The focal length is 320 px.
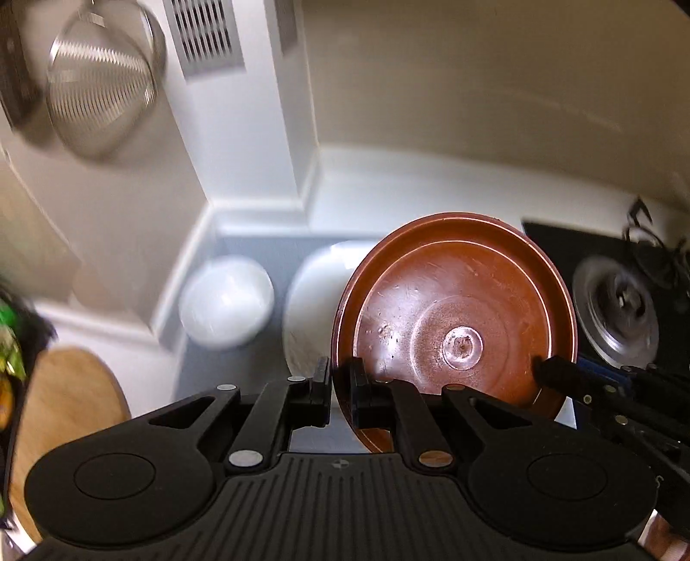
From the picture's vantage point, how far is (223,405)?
3.12 inches

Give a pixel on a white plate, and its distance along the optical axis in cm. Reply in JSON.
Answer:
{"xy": [311, 302], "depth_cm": 39.7}

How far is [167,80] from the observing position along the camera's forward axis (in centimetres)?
29.1

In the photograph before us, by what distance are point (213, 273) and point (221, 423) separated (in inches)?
13.43

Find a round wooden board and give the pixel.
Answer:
(65, 406)

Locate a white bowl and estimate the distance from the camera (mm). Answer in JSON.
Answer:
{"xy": [227, 311], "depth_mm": 362}

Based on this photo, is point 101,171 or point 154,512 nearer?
point 154,512

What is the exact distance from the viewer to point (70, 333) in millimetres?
406

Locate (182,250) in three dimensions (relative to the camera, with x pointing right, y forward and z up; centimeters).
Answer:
(-21.9, 40.9, 5.5)

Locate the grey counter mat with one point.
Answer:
(259, 255)

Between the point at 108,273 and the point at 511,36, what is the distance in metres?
0.594

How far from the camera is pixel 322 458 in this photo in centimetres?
6.1

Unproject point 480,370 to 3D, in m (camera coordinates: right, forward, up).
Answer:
(0.076, 0.160, -0.044)

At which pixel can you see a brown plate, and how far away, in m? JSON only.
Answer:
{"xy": [457, 319], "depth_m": 0.164}

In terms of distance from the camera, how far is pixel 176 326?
390 mm

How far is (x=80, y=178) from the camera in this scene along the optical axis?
213 mm

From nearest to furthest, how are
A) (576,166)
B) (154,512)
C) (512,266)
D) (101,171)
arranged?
(154,512) < (512,266) < (101,171) < (576,166)

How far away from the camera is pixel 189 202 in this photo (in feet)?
1.349

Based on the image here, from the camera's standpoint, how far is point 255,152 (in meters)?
0.391

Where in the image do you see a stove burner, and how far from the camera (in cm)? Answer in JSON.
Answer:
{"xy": [617, 311], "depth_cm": 33.5}

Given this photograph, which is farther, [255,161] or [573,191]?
[573,191]

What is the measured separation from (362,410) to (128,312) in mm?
347

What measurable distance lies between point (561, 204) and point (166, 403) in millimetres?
739
